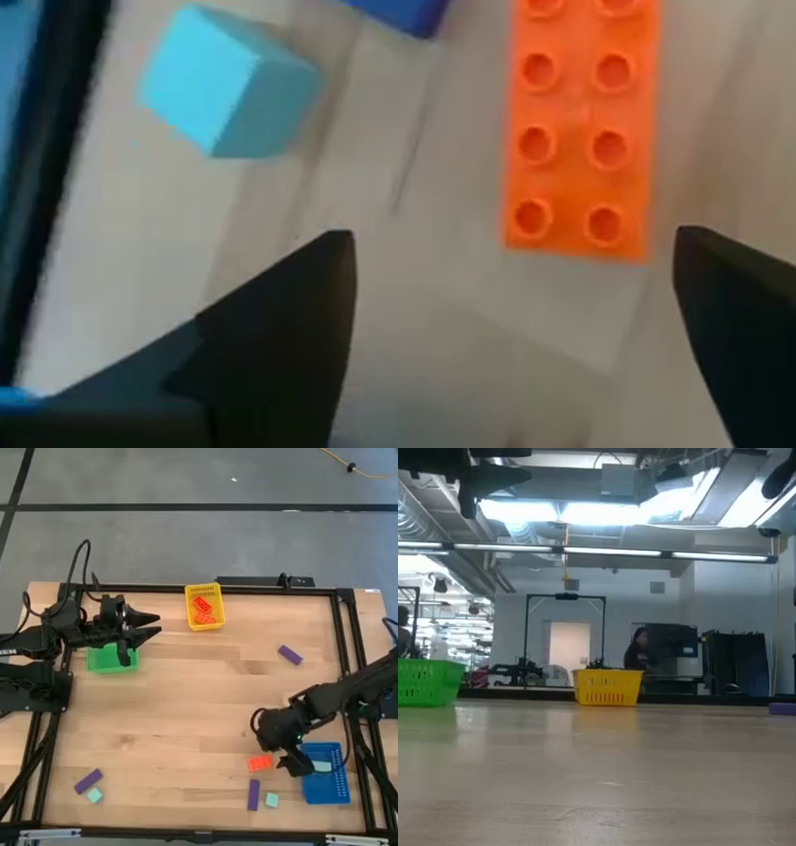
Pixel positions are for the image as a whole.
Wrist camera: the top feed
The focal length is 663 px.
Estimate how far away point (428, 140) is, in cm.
17.6
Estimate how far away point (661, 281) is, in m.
0.15
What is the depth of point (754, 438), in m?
0.08
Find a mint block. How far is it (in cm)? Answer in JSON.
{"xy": [230, 82], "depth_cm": 16.4}
